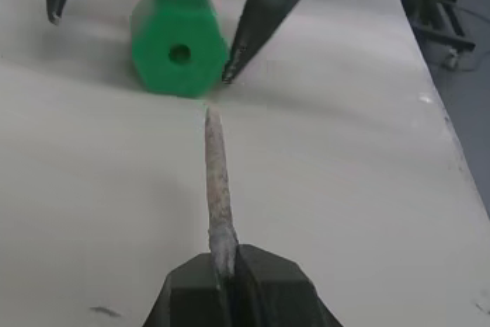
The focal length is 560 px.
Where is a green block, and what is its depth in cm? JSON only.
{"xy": [177, 38], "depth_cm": 16.7}
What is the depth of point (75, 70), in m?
0.18
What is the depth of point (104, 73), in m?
0.19
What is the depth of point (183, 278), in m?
0.08
